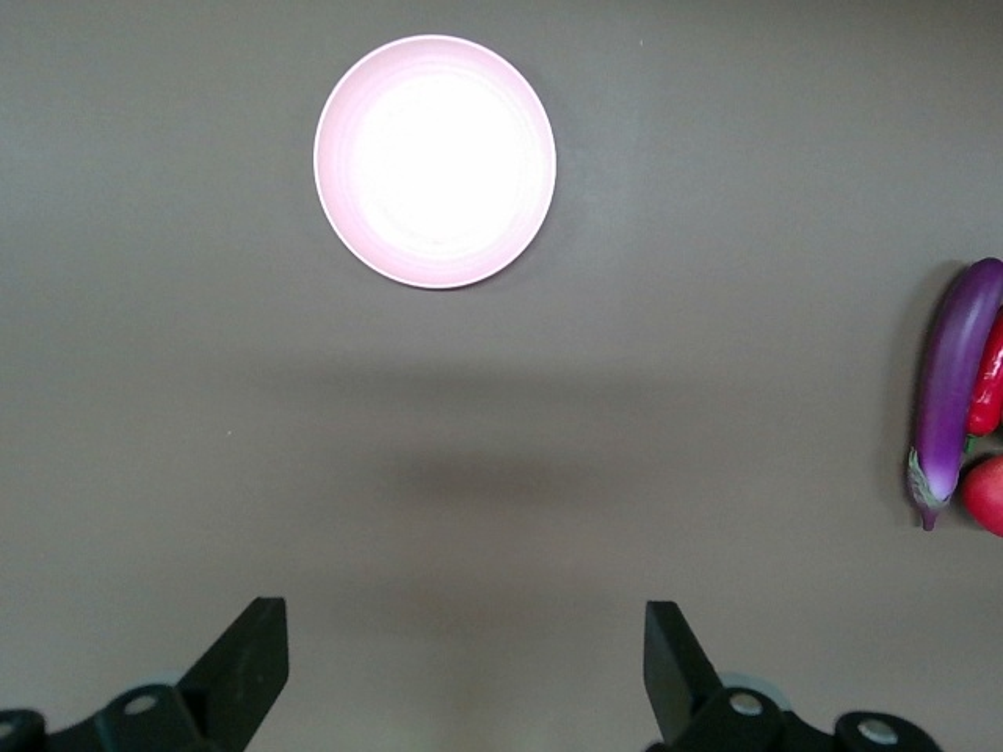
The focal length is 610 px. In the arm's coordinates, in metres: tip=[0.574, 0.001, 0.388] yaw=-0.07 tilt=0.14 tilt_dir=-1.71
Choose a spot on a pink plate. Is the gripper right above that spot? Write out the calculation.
Pink plate: pixel (434, 162)
Where the gripper would land: (498, 353)
Offset right in the image ≈ -0.051 m
Offset up in the image ≈ 0.164 m
Image right, in the arm's axes = (cos(yaw), sin(yaw)) = (cos(-0.07), sin(-0.07)) = (0.998, -0.070)
Image up, in the arm's axes = (-sin(yaw), cos(yaw)) = (0.070, 0.998)
Move = offset right × image right + offset up × image up = -0.051 × (0.998, -0.070) + 0.164 × (0.070, 0.998) = (-0.039, 0.167) m
New position = tip + move = (0.574, 0.001) + (-0.039, 0.167) = (0.535, 0.168) m
Length of the move = √((-0.039)² + 0.167²) = 0.171 m
Lined up (within 0.02 m)? 0.171 ≥ 0.02, so no
